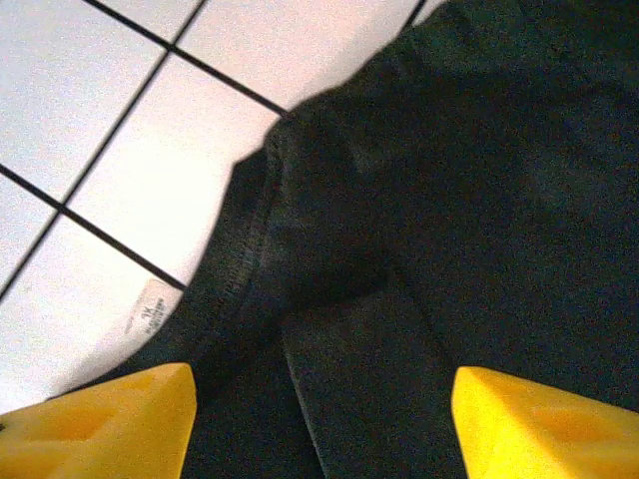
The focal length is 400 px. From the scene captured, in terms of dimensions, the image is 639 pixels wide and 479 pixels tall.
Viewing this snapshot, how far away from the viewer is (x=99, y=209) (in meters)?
0.197

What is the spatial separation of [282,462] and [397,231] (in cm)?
11.5

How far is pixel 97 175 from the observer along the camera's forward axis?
0.654 feet

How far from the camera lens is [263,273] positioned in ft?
0.608

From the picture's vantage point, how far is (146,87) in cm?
20.3

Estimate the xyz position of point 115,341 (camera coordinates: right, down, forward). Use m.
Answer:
(-0.098, 0.048, 0.190)

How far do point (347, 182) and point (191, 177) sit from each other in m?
0.078

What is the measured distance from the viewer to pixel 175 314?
185 millimetres

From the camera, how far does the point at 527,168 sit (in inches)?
7.14

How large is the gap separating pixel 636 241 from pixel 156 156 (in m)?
0.229

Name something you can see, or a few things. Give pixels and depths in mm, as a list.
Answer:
- small white label (150,312): 191 mm
- white tiled table (121,130): 201 mm
- black t-shirt (469,189): 183 mm

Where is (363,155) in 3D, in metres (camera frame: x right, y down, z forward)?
(0.022, -0.041, 0.187)

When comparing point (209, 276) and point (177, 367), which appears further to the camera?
point (209, 276)

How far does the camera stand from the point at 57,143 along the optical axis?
0.202 metres

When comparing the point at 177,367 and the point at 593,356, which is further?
the point at 593,356

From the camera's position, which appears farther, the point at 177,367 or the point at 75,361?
the point at 75,361

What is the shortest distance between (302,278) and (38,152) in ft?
0.499

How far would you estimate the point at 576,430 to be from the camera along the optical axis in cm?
7.0
